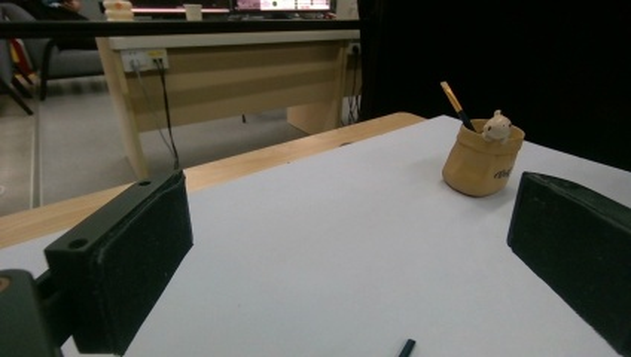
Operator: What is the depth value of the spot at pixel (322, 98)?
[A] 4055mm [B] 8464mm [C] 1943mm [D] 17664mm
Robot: [C] 1943mm
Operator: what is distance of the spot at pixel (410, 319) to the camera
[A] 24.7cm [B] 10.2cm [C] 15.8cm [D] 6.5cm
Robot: [A] 24.7cm
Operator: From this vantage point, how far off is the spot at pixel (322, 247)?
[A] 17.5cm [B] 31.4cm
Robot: [B] 31.4cm
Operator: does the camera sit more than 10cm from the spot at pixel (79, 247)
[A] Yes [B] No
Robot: [B] No
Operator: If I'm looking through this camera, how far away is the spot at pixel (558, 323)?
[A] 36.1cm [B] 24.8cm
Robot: [B] 24.8cm
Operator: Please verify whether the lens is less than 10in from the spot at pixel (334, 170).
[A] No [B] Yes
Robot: [A] No
